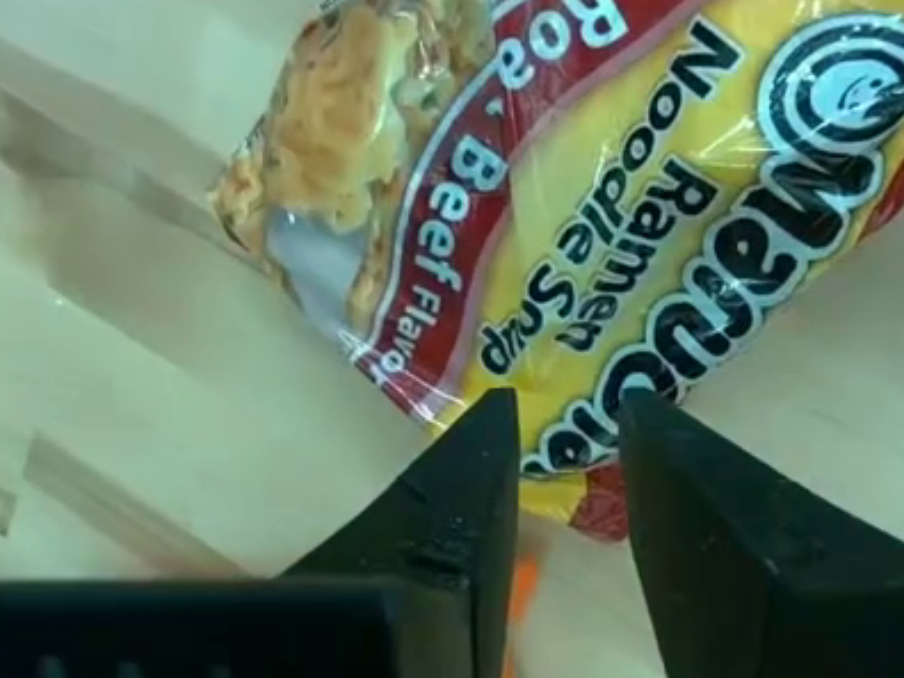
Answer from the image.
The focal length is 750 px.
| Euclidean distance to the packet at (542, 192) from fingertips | 39 mm. |
